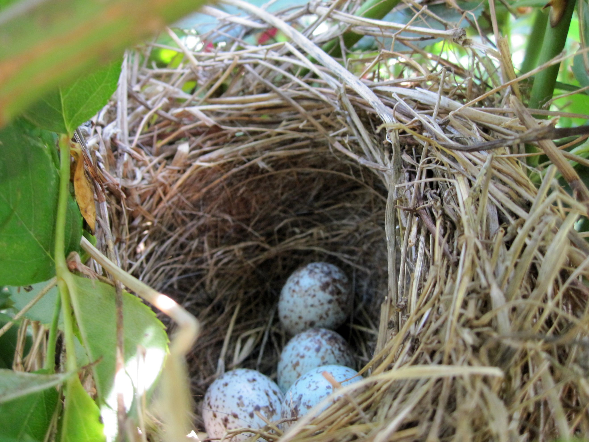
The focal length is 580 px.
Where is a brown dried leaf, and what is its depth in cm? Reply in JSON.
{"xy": [83, 192], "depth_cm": 10.3}
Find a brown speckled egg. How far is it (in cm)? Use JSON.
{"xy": [313, 392], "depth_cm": 11.9}
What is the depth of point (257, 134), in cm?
14.6
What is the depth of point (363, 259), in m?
0.170
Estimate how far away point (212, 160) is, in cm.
14.4
